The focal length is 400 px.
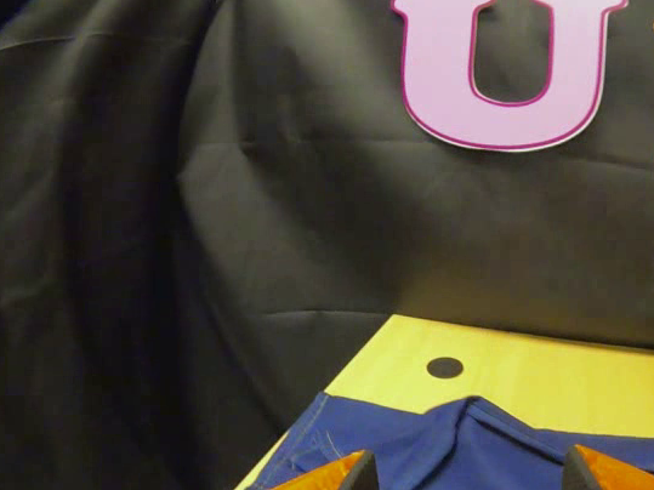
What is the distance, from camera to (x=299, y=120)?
61.6 cm

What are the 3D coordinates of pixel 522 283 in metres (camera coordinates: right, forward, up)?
(0.283, 0.512, -0.061)

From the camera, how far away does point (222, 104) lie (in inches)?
26.65

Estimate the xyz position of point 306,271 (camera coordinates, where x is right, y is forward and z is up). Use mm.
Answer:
(-39, 713, -52)

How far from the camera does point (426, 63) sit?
47.2 cm

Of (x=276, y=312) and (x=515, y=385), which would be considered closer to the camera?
(x=515, y=385)

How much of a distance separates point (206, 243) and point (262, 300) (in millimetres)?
173

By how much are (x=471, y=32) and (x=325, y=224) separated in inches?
16.12

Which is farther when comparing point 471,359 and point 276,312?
point 276,312

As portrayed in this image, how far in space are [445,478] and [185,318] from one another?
2.057 ft

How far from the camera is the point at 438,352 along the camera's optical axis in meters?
0.562

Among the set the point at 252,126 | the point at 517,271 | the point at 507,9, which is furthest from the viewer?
the point at 252,126

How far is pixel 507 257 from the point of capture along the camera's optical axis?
51.0cm

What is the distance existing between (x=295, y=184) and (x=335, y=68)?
0.229m

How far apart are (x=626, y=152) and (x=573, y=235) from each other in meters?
0.152

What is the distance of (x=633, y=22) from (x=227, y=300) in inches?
34.23

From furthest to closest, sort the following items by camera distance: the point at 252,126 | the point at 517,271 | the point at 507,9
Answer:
the point at 252,126
the point at 517,271
the point at 507,9

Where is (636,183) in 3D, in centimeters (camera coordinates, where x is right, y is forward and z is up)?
(37.4, 37.0, 10.6)

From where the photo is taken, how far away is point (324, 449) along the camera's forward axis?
38.6cm

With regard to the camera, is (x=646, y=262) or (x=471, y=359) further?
(x=471, y=359)

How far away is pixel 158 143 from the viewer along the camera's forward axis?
2.184 feet

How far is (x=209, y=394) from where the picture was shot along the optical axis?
773 mm

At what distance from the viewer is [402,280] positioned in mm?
627
